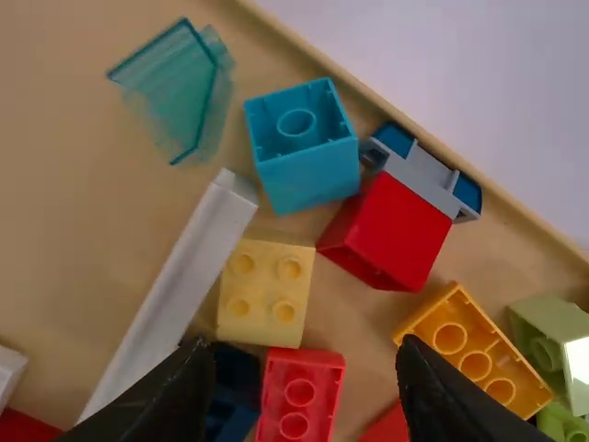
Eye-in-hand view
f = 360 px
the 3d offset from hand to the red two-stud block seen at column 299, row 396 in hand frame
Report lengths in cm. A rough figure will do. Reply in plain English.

Move the gripper 0 centimetres left, 6 centimetres down and 3 centimetres forward.

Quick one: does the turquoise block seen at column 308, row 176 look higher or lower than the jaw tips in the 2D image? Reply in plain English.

The turquoise block seen at column 308, row 176 is higher in the 2D image.

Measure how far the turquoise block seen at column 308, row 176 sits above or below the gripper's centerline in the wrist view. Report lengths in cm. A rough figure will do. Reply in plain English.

A correction of 4 centimetres up.

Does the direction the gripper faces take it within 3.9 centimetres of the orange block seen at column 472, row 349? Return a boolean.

False

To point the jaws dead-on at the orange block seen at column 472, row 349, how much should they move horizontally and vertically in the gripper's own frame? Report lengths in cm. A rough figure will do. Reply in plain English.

To center the orange block seen at column 472, row 349 on the tool axis, the gripper moves 7 centimetres right and 3 centimetres down.

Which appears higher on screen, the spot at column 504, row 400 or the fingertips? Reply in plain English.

In the image, the fingertips appear higher than the spot at column 504, row 400.

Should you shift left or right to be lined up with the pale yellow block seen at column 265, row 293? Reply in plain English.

Left.

